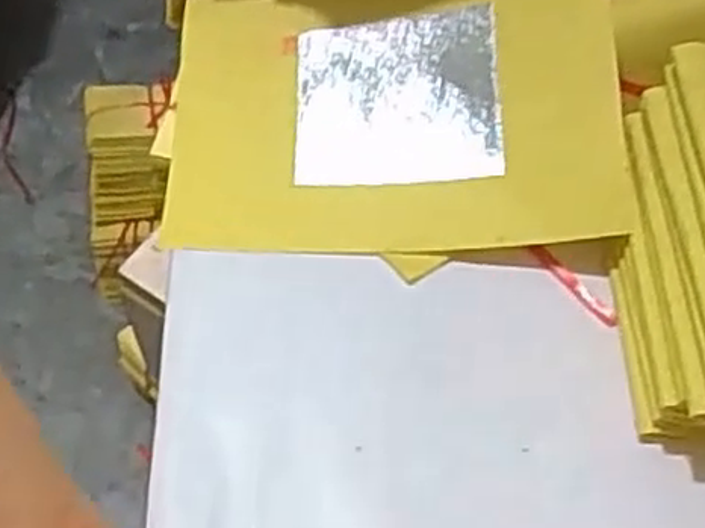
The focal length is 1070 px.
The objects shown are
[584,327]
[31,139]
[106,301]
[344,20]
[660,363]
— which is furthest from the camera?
[31,139]

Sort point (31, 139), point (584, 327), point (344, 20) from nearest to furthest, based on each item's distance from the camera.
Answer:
point (584, 327) → point (344, 20) → point (31, 139)

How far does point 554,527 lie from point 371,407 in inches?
3.66

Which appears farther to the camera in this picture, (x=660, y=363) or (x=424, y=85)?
(x=424, y=85)

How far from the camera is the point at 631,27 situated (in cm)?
56.6

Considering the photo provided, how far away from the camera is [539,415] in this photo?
19.30 inches

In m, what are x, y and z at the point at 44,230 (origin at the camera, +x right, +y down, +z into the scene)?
(-0.476, -0.052, 1.642)

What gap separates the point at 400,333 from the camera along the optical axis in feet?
1.657

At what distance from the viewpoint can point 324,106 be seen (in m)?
0.568

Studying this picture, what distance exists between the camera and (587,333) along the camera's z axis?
512mm

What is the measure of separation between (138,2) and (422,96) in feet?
5.068

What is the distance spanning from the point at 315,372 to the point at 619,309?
153mm

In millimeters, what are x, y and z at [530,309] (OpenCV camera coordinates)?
(85, 21, 517)

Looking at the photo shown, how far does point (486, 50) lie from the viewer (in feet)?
1.786

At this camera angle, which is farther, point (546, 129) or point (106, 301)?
point (106, 301)

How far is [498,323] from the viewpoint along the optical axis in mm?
512

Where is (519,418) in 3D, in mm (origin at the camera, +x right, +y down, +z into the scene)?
(75, 69, 487)

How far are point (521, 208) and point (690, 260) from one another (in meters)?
0.089

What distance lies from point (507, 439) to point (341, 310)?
0.314 ft

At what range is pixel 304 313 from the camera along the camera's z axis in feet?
1.655

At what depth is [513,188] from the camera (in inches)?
20.74

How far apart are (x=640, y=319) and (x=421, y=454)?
120 mm

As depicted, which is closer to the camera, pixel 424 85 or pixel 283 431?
pixel 283 431
